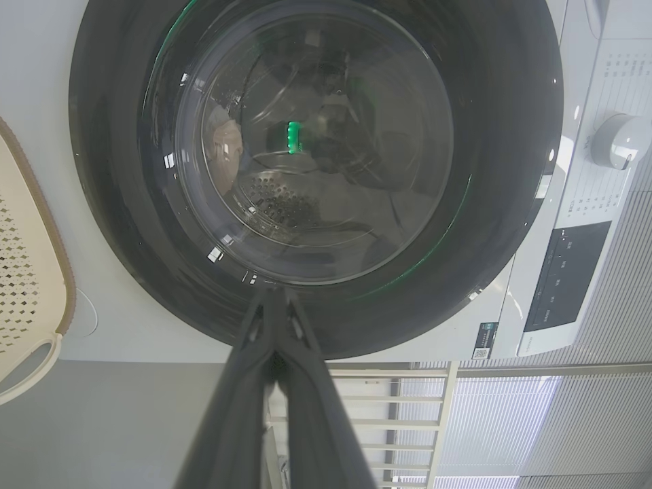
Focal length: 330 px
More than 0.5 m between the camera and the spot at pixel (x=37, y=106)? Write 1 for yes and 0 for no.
0
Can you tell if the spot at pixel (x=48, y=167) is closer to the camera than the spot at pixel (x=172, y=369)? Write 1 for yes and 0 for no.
1
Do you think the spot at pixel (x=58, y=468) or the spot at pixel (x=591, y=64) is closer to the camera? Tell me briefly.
the spot at pixel (x=591, y=64)
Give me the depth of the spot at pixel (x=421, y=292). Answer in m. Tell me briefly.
I'd say 0.399 m.
